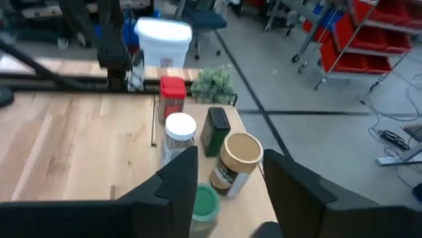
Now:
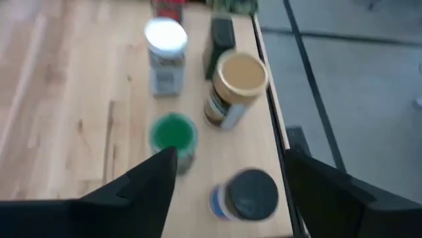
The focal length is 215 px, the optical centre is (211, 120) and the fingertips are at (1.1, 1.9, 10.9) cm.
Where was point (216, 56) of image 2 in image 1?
[222, 136]
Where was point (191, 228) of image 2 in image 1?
out of view
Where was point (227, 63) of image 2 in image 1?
[231, 141]
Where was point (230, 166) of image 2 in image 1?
[240, 231]
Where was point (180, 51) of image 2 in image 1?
[192, 135]
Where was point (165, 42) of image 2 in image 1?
[181, 129]
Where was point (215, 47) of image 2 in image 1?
[214, 130]
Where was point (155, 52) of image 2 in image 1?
[173, 137]
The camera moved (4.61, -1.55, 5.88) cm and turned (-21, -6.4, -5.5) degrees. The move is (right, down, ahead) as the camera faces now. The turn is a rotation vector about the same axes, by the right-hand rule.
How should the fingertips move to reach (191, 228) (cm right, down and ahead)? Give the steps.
Same point in image 1: out of view, so can't triangulate
Depth ≈ 26.2 cm
Right of the camera = (x - centre x) · depth / focal length = (191 - 211) · 26.2 / 215 = -2.4 cm
Down from the camera = (y - centre y) · depth / focal length = (228 - 120) · 26.2 / 215 = 13.2 cm
From the fingertips = (right, down, depth) - fingertips = (-2.4, 13.2, 26.2) - (1.1, 1.9, 10.9) = (-3.5, 11.3, 15.3) cm
Would the fingertips close on that exact spot? no
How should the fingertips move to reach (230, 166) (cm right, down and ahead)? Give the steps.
Same point in image 1: (240, 231)
Lens distortion: small
With the camera's turn undone = (240, 231) rotated by (21, 6.4, 5.5) degrees = (254, 148)
Shift in x = 254 - 230 = 24 px
Pixels from centre = 254 - 211 = 43 px
Depth = (focal length · move right - pixels from centre · move ahead) / shift = (215 · 4.61 - 43 · 5.88) / 24 = (991.15 - 252.84) / 24 = 738.31 / 24 = 30.8 cm
Right of the camera = (x - centre x) · depth / focal length = (230 - 211) · 30.8 / 215 = 2.7 cm
Down from the camera = (y - centre y) · depth / focal length = (166 - 120) · 30.8 / 215 = 6.6 cm
From the fingertips = (right, down, depth) - fingertips = (2.7, 6.6, 30.8) - (1.1, 1.9, 10.9) = (1.6, 4.7, 19.9) cm
Would the fingertips close on that exact spot? no
